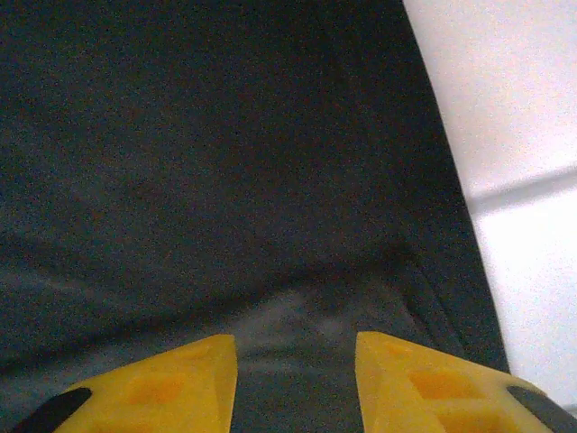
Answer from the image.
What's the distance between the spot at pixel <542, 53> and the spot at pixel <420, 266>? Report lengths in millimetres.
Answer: 77 mm.
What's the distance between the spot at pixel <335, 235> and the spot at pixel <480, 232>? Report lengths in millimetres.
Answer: 51 mm.
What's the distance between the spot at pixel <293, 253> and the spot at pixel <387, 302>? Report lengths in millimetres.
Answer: 42 mm.
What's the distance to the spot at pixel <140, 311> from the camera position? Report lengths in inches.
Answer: 6 in.
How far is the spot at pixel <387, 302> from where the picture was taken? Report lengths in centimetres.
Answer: 14 cm.
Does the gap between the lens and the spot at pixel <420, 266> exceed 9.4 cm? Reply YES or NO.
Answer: YES.
